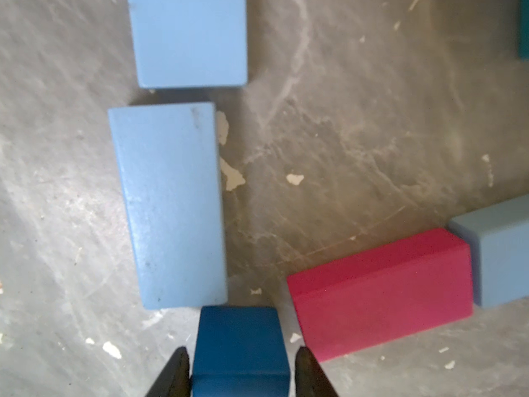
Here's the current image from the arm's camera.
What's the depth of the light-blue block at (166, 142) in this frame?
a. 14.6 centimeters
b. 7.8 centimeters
b. 7.8 centimeters
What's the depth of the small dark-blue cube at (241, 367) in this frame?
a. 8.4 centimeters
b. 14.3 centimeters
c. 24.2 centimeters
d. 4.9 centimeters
a. 8.4 centimeters
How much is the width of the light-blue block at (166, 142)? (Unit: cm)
2.8 centimeters.
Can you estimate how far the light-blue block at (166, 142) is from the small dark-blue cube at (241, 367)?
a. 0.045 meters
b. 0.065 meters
b. 0.065 meters
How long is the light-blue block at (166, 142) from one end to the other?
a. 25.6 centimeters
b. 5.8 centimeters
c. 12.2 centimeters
b. 5.8 centimeters
